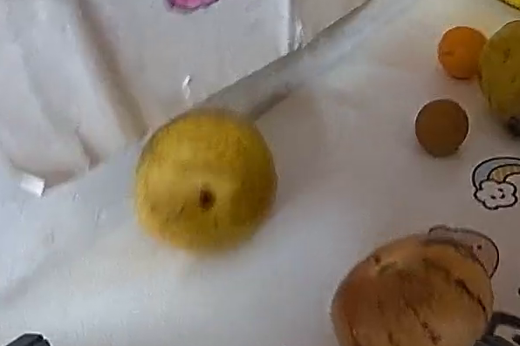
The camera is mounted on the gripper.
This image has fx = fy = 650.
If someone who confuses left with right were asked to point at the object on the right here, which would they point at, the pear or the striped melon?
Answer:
The pear
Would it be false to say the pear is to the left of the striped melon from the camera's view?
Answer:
No
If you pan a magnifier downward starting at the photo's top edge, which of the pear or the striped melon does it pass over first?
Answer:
The pear
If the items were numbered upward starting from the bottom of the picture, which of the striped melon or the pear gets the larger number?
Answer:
The pear
